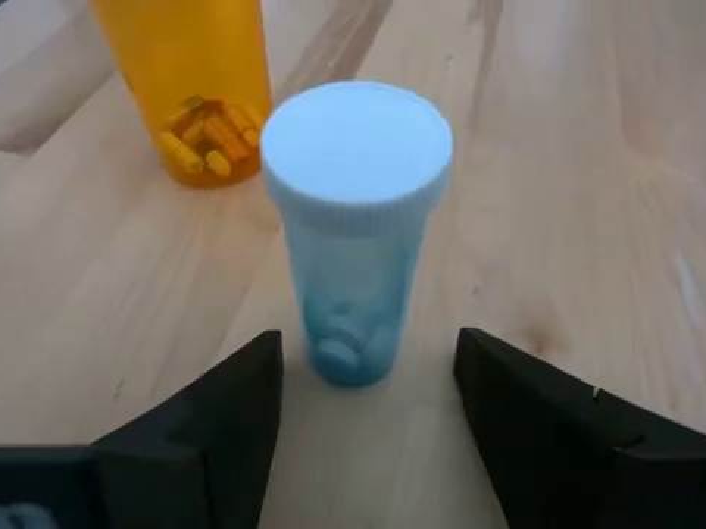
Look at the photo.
If this scene were split into depth-ordered layers for compositing, would the layer for the pale blue bottle at pixel (353, 228) sit above the layer for the orange bottle at pixel (183, 81)?
yes
If you subtract the horizontal image position of the pale blue bottle at pixel (353, 228) from that of the orange bottle at pixel (183, 81), measured from the left edge, is the result positive?
no
Would turning the camera right reduce the error in centring the orange bottle at pixel (183, 81)?
no
